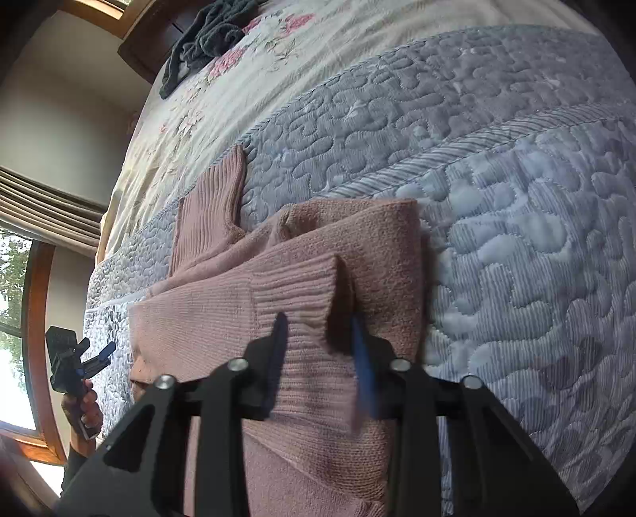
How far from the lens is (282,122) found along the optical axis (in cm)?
23.9

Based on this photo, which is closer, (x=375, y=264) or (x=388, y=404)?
(x=388, y=404)

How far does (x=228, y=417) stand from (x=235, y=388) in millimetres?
14

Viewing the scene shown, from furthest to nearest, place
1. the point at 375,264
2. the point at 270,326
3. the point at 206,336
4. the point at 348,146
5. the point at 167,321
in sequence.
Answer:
the point at 167,321 > the point at 206,336 > the point at 348,146 > the point at 270,326 > the point at 375,264

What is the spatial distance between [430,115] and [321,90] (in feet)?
0.437

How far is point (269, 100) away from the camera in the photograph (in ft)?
0.914

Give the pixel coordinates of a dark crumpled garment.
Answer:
[203,40]

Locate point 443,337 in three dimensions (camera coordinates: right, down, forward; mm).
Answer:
(62, 38, 105)

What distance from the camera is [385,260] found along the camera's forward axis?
116mm

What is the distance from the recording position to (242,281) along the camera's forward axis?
176mm

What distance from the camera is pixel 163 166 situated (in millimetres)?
482

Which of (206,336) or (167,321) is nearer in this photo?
(206,336)

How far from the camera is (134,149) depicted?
742 millimetres

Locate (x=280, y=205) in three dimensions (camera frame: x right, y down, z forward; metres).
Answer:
(-0.033, -0.047, 0.205)

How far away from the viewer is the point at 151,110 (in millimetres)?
815

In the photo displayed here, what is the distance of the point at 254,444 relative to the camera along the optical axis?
0.145m

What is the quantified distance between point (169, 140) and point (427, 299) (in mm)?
698

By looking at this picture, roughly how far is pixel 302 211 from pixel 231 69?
1.763 ft
